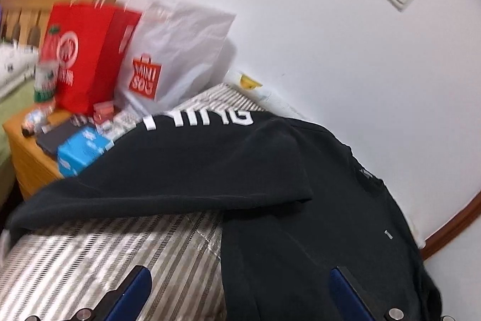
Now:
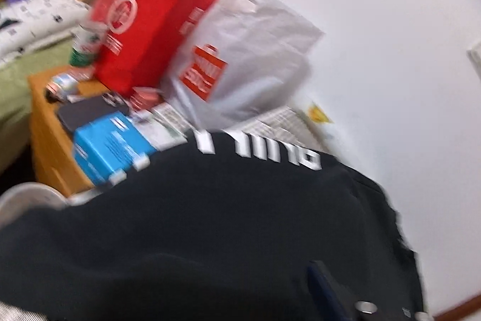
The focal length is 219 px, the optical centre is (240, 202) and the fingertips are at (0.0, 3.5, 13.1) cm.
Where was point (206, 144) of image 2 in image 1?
[151, 124]
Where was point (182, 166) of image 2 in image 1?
[134, 139]
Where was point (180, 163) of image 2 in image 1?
[132, 137]
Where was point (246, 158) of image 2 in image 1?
[183, 127]
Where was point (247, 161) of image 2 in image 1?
[184, 129]
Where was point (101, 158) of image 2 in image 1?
[82, 163]
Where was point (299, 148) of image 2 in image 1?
[231, 111]
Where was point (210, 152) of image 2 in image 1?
[153, 128]
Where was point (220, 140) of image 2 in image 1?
[161, 120]
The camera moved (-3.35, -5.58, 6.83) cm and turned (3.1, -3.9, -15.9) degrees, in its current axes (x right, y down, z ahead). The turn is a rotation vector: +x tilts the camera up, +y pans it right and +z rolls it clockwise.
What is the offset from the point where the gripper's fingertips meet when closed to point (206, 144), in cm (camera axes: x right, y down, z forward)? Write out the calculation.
In image 1: (151, 124)
Lens distortion: too large to triangulate
Depth by eye ≈ 16.9 cm
Right of the camera ≈ -2.7 cm
Down from the camera ≈ -4.7 cm
From the fingertips = (right, down, depth) - fingertips = (-2.7, -4.7, 16.9) - (0.0, 3.5, 13.1) = (-2.7, -8.2, 3.8) cm
Would closing now pinch that exact spot? no
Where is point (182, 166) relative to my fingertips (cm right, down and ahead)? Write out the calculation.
In image 1: (134, 139)
Lens distortion: too large to triangulate
Depth by eye ≈ 14.2 cm
Right of the camera ≈ -3.9 cm
Down from the camera ≈ -2.4 cm
From the fingertips = (right, down, depth) - fingertips = (-3.9, -2.4, 14.2) - (0.0, 3.5, 13.1) = (-3.9, -5.9, 1.1) cm
Would closing now pinch that exact spot? no
